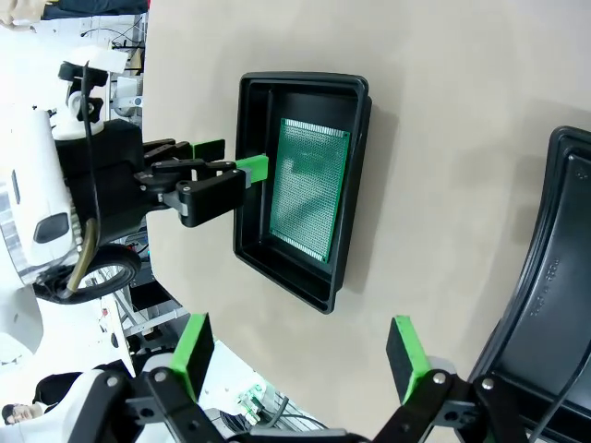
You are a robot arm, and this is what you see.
<question>Estimate the camera's range to pixel (481, 410). (in meters) Format: JSON</question>
<answer>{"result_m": 0.077}</answer>
<question>Estimate the camera's range to pixel (261, 263). (in meters) Format: JSON</question>
<answer>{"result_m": 0.327}</answer>
<question>Estimate the camera's range to pixel (404, 92). (in meters) Format: JSON</question>
<answer>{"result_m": 0.217}</answer>
<question>Estimate the camera's range to pixel (56, 222). (in meters) Format: JSON</question>
<answer>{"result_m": 0.149}</answer>
<question>Estimate the camera's range to pixel (83, 318). (in meters) Format: JSON</question>
<answer>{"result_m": 2.396}</answer>
<question>Estimate the camera's range to pixel (368, 357). (in meters) Format: JSON</question>
<answer>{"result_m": 0.293}</answer>
<question>Find the distance between pixel (261, 263) and pixel (368, 357). (in meters) Format: JSON</question>
<answer>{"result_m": 0.140}</answer>
<question>What's the depth to pixel (342, 125) in meters? Format: JSON</question>
<answer>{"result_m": 0.259}</answer>
